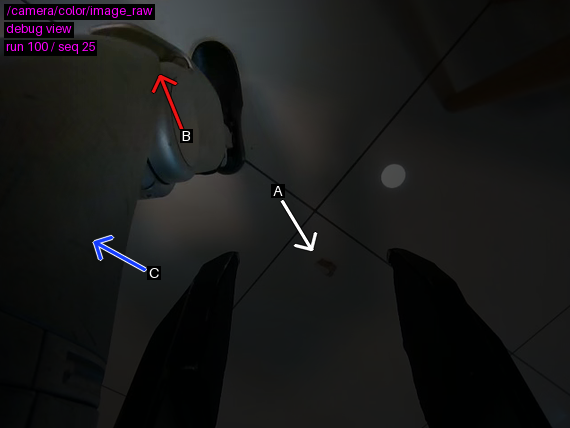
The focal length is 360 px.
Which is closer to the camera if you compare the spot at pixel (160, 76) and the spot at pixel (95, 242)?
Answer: the spot at pixel (95, 242)
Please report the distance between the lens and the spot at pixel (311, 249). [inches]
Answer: about 26.7 in
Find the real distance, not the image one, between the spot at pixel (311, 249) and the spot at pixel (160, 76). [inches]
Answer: about 20.1 in
